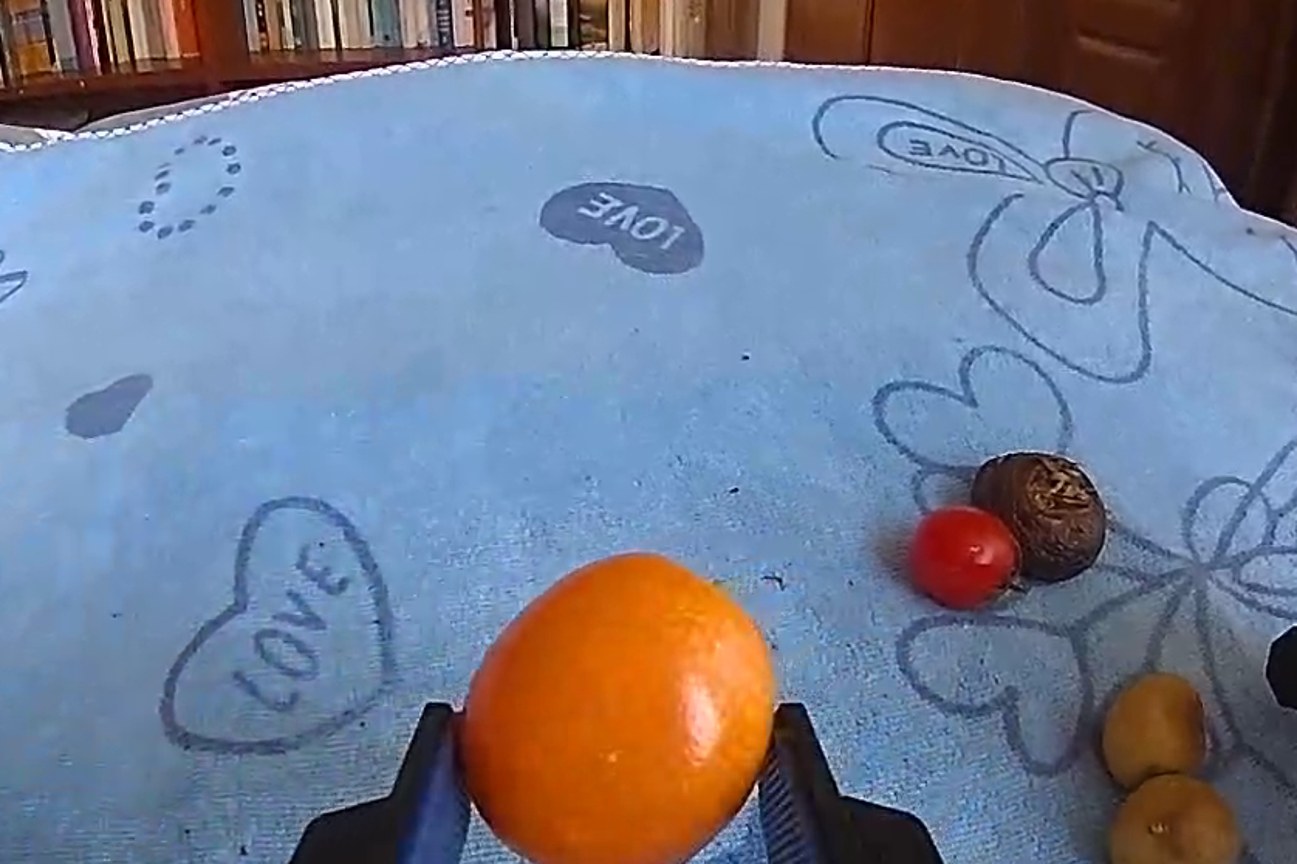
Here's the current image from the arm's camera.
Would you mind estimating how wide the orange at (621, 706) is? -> 4.0 cm
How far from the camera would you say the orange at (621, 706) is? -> 10.5 cm
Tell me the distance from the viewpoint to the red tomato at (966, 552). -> 22.6 cm
